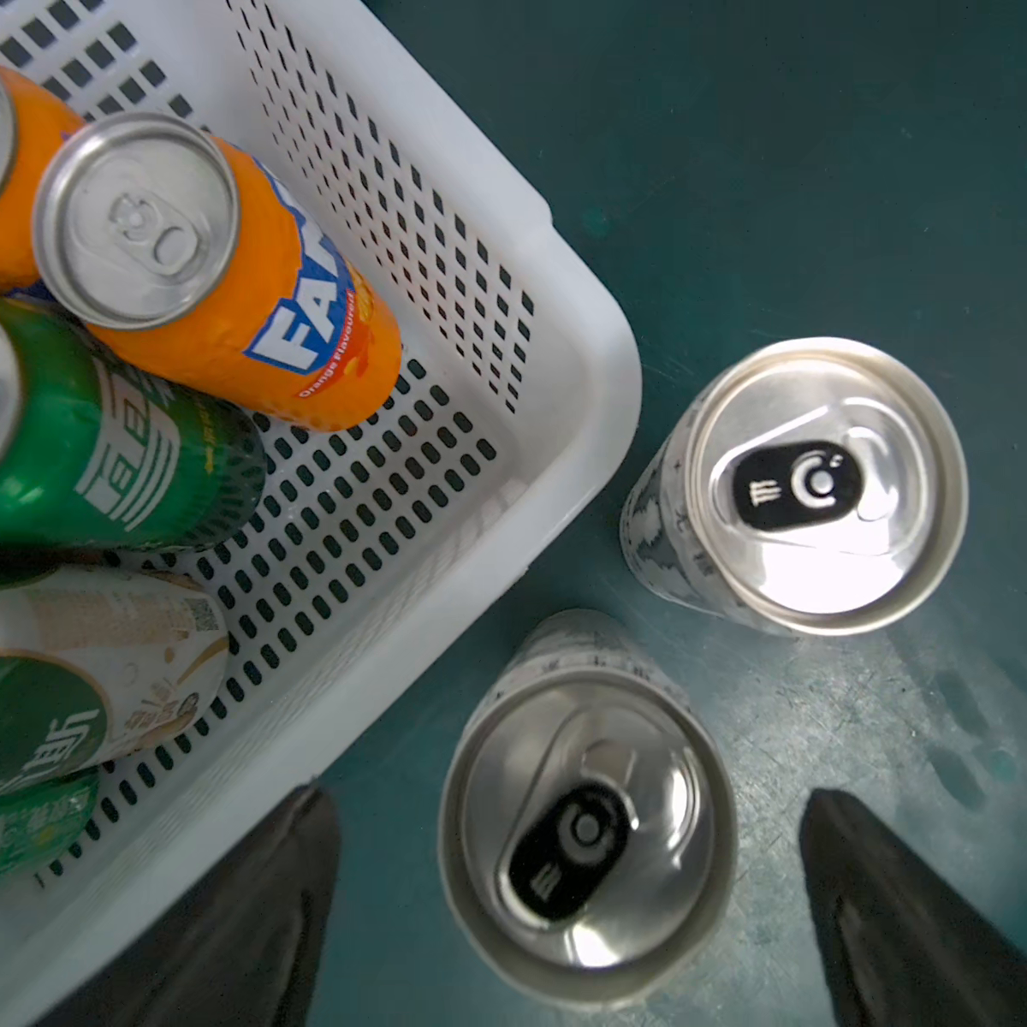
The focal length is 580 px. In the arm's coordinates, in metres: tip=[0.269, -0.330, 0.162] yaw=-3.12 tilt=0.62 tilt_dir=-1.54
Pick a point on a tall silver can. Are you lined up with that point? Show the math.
Tall silver can: pixel (588, 832)
Going straight down, the gripper lands at: (571, 802)
Error right in the image ~ 0.003 m
Error up in the image ~ -0.005 m
Image right, in the arm's axes = (cos(yaw), sin(yaw)) = (cos(-3.12), sin(-3.12)) = (-1.000, -0.022)
Image up, in the arm's axes = (-sin(yaw), cos(yaw)) = (0.022, -1.000)
Move = error right * image right + error up * image up = 0.003 * (-1.000, -0.022) + (-0.005) * (0.022, -1.000) = (-0.003, 0.005) m
New position = tip + move = (0.269, -0.330) + (-0.003, 0.005) = (0.266, -0.325) m
Length of the move = sqrt((-0.003)**2 + 0.005**2) = 0.006 m
Lined up (within 0.02 m)? 0.006 < 0.02, so yes
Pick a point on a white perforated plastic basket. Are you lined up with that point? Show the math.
White perforated plastic basket: pixel (411, 511)
Going straight down, the gripper lands at: (571, 802)
Error right in the image ~ -0.071 m
Error up in the image ~ 0.067 m
Image right, in the arm's axes = (cos(yaw), sin(yaw)) = (cos(-3.12), sin(-3.12)) = (-1.000, -0.022)
Image up, in the arm's axes = (-sin(yaw), cos(yaw)) = (0.022, -1.000)
Move = error right * image right + error up * image up = -0.071 * (-1.000, -0.022) + 0.067 * (0.022, -1.000) = (0.072, -0.065) m
New position = tip + move = (0.269, -0.330) + (0.072, -0.065) = (0.341, -0.395) m
Length of the move = sqrt(0.072**2 + (-0.065)**2) = 0.097 m
Lined up (within 0.02 m)? 0.097 >= 0.02, so no
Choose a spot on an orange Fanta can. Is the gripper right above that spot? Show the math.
Orange Fanta can: pixel (182, 251)
Going straight down, the gripper lands at: (571, 802)
Error right in the image ~ -0.099 m
Error up in the image ~ 0.114 m
Image right, in the arm's axes = (cos(yaw), sin(yaw)) = (cos(-3.12), sin(-3.12)) = (-1.000, -0.022)
Image up, in the arm's axes = (-sin(yaw), cos(yaw)) = (0.022, -1.000)
Move = error right * image right + error up * image up = -0.099 * (-1.000, -0.022) + 0.114 * (0.022, -1.000) = (0.102, -0.112) m
New position = tip + move = (0.269, -0.330) + (0.102, -0.112) = (0.371, -0.442) m
Length of the move = sqrt(0.102**2 + (-0.112)**2) = 0.151 m
Lined up (within 0.02 m)? 0.151 >= 0.02, so no
